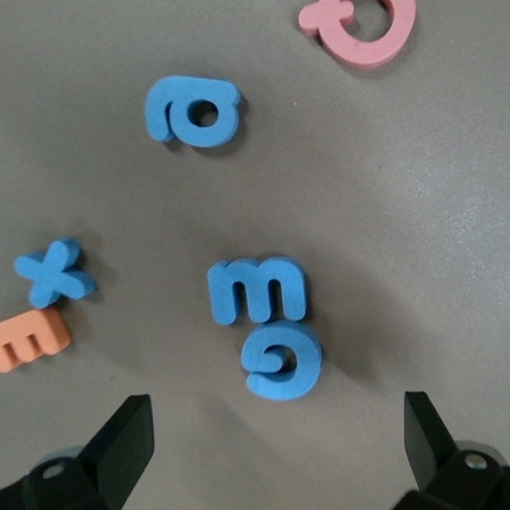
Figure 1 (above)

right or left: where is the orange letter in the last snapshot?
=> Left
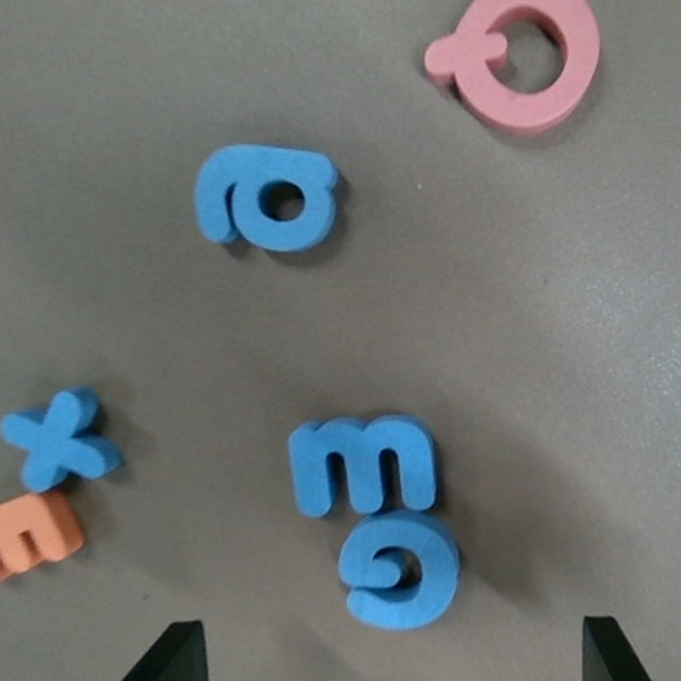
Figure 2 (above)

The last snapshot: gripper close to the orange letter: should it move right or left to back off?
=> Right
